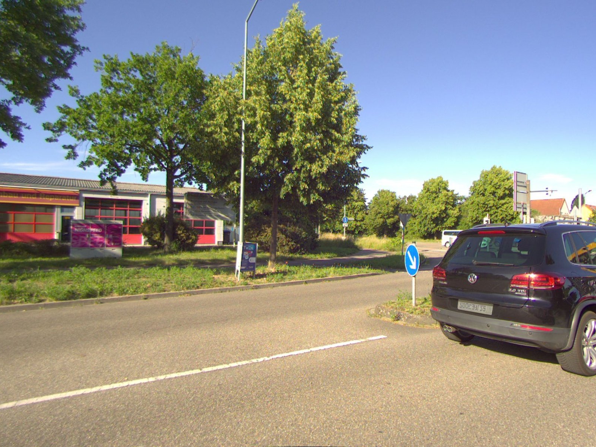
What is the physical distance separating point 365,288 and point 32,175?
3064 centimetres

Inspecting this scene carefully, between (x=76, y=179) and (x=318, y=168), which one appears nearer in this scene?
(x=318, y=168)

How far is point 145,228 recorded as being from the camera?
19487 mm

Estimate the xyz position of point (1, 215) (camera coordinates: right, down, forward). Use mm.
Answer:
(-24334, -599, 30977)

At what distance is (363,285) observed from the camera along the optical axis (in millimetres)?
10780

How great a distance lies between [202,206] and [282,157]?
34.3 ft

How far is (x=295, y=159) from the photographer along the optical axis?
1213 cm

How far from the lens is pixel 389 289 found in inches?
387

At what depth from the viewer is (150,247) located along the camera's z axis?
783 inches

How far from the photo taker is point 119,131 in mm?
16497

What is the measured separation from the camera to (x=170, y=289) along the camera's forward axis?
971 centimetres

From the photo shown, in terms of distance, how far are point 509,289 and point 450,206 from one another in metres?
71.0

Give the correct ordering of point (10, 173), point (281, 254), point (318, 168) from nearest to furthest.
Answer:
point (318, 168) < point (281, 254) < point (10, 173)

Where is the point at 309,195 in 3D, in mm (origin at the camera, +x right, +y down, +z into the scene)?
(416, -942, 13001)

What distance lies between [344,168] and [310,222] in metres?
15.4

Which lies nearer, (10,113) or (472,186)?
(10,113)

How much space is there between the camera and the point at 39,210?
86.4 ft

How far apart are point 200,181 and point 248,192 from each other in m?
9.66

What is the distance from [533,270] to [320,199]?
10.4 metres

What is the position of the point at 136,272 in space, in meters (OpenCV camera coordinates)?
(-4.85, 1.43, 11.18)

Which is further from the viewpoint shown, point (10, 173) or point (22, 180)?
point (10, 173)

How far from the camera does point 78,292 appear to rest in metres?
8.80

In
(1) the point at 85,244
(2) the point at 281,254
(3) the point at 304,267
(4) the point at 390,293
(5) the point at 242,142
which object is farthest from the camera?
(2) the point at 281,254
